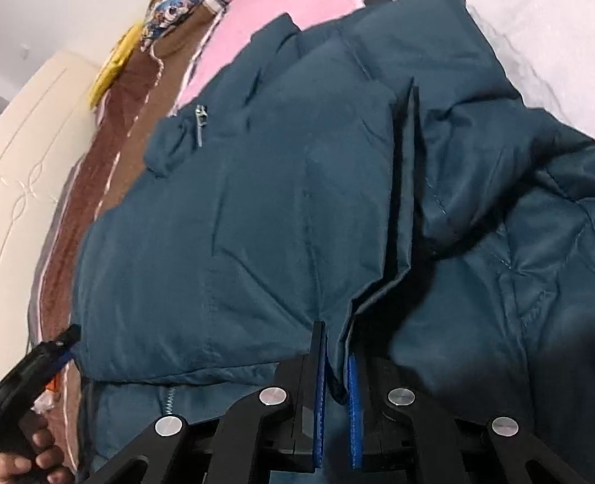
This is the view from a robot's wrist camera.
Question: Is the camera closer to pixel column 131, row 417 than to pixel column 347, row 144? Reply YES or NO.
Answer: NO

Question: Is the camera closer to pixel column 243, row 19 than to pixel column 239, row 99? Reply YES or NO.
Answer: NO

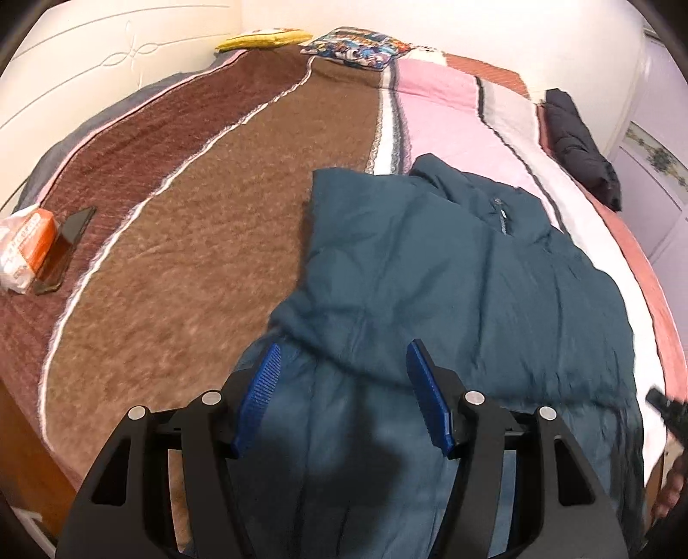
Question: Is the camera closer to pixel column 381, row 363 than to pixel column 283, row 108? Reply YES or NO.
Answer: YES

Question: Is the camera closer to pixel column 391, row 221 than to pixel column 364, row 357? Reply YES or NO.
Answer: NO

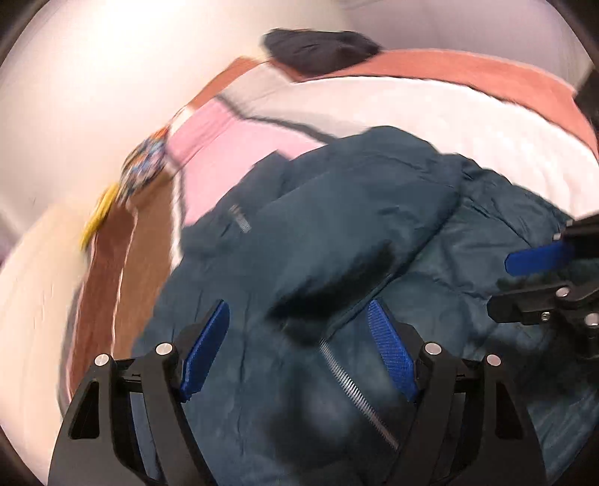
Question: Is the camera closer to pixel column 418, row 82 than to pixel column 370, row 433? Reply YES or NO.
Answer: NO

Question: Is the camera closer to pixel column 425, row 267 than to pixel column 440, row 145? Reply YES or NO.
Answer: YES

